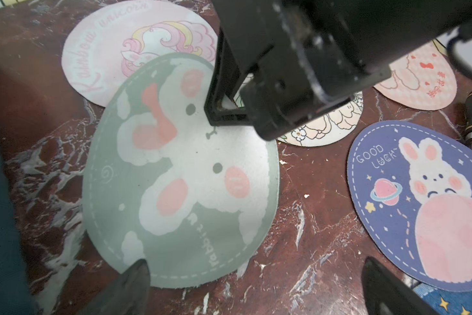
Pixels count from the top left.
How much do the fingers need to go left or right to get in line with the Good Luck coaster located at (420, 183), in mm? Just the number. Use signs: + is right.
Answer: 190
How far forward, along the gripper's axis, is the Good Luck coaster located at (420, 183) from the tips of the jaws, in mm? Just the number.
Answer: 140
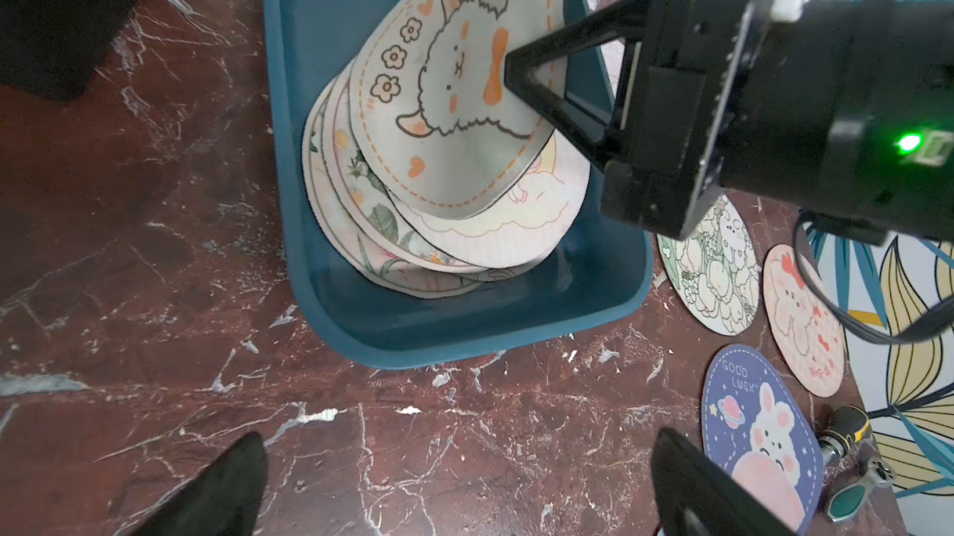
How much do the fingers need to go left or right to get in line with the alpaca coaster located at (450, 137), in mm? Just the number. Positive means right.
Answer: -5
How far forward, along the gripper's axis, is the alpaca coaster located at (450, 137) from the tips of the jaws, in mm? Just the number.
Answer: 177
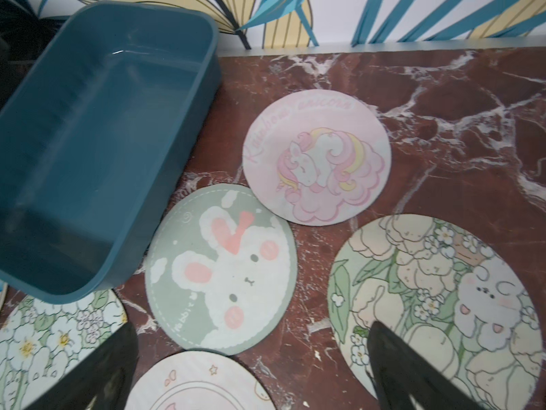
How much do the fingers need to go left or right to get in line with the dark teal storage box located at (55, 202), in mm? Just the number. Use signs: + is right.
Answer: -274
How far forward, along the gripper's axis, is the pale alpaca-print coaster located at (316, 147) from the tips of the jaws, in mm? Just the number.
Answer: 231
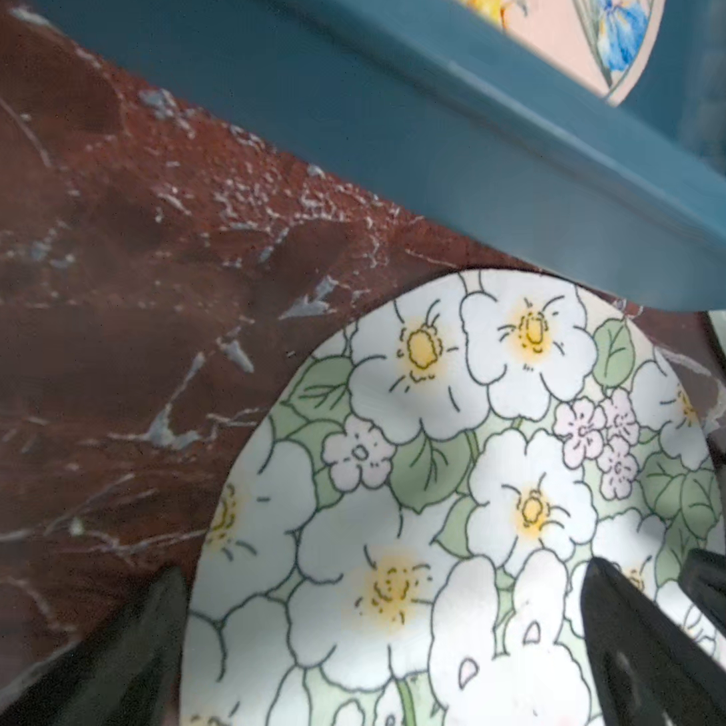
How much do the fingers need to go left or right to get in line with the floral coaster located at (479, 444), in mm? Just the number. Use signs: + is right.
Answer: 28
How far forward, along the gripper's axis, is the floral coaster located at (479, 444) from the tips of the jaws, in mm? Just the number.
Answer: 38
